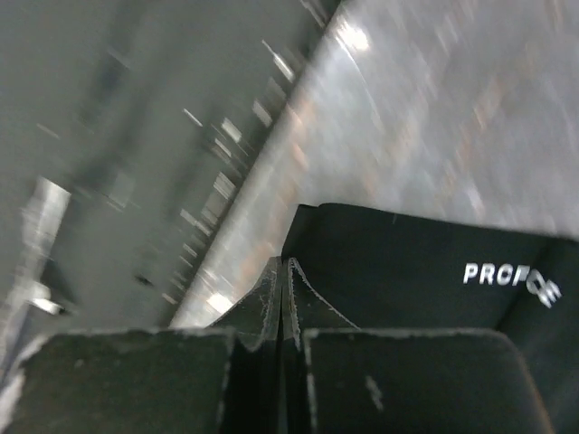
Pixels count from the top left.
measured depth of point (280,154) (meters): 0.14
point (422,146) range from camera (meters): 0.14
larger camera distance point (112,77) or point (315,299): point (112,77)
